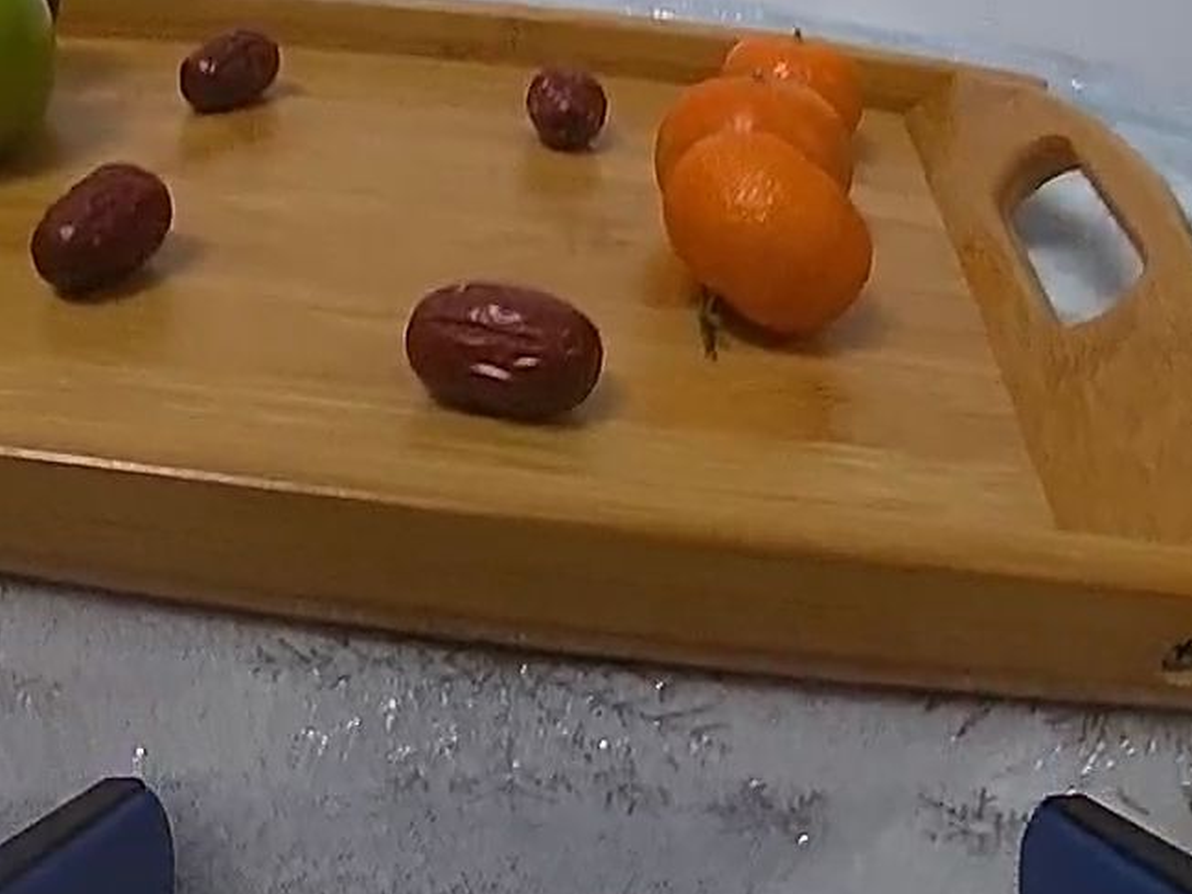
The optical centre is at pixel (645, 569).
[request] Where is the red date located with respect to the camera? Answer as x, y, z in cm, with axes x right, y down, z forward.
[reply] (-1.6, -1.8, 21.9)
